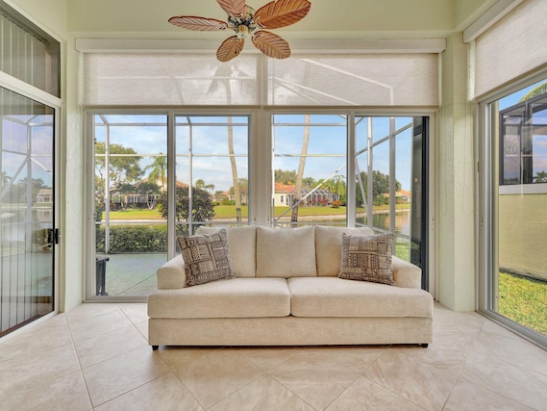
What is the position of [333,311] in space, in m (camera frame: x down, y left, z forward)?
(0.80, -0.45, 2.17)

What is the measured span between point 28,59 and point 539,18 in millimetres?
4387

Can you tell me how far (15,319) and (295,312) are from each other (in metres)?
2.46

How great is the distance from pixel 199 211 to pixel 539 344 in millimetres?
3369

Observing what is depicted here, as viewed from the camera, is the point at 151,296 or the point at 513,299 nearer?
the point at 151,296

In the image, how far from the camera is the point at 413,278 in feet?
7.72

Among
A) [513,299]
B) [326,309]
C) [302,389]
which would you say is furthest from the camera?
[513,299]

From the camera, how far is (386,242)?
253 cm

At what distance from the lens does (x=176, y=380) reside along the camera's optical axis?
1807 millimetres

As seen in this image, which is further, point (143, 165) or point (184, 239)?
point (143, 165)

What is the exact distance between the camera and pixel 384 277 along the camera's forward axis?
2404mm

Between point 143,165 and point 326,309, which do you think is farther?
point 143,165

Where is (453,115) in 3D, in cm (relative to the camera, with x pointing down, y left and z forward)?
(-95, -191, 303)

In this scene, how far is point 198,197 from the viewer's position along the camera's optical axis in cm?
341

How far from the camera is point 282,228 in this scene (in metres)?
3.07

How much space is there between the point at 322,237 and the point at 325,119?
146cm

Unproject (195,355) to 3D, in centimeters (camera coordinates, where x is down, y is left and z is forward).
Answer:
(110, 57, 210)

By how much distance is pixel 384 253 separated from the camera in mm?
2478

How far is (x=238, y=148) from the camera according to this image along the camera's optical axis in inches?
133

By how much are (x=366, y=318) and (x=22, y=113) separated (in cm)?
343

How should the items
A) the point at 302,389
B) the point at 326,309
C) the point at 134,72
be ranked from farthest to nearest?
1. the point at 134,72
2. the point at 326,309
3. the point at 302,389

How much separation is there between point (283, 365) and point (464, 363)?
1271 millimetres

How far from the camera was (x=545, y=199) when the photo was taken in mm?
2269
